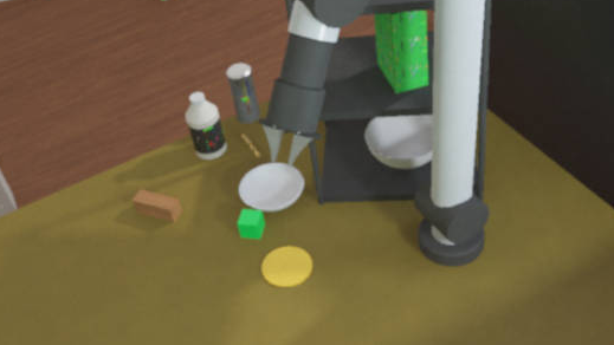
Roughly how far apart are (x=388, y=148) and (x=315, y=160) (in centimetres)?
20.8

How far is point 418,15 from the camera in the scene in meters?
1.279

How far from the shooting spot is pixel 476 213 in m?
1.310

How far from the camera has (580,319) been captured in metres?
1.272

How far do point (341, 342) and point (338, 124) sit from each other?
0.532m

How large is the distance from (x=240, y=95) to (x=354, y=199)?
14.07 inches

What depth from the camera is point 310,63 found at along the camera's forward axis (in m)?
1.016

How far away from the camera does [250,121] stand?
1.718 metres

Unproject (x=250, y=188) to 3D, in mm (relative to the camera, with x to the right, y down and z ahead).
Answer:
(-115, 32, 1557)

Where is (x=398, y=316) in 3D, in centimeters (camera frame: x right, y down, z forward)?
(15.1, 23.9, 131.4)

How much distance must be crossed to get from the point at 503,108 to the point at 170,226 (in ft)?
2.729

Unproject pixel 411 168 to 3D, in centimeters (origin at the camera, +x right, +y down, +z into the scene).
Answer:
(20.2, -0.9, 153.8)

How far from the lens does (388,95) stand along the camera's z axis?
137.6cm

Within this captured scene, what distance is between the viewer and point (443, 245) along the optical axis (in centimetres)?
136.7

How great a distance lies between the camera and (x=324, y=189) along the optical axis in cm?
152.4

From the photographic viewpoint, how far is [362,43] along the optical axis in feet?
4.921
